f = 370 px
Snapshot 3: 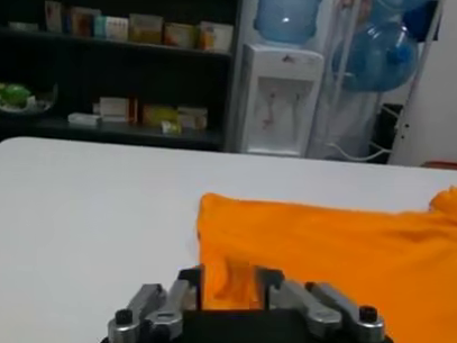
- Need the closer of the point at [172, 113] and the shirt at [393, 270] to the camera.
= shirt at [393, 270]
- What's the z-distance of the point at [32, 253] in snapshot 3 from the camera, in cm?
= 33.0
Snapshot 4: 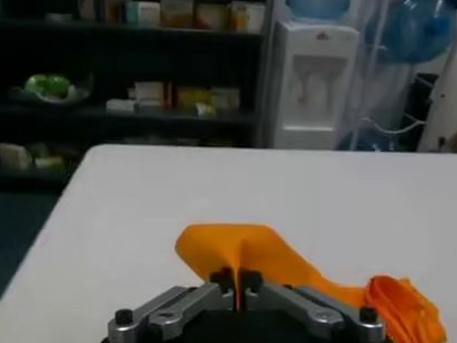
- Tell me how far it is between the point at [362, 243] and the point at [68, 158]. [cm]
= 176.4
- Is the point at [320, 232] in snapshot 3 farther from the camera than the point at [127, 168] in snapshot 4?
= no
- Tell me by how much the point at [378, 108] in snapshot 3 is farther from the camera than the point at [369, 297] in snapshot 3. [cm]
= 161.5
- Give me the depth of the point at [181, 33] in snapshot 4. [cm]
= 158.3
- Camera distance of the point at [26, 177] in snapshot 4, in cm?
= 181.7
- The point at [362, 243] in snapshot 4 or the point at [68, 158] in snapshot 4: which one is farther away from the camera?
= point at [68, 158] in snapshot 4
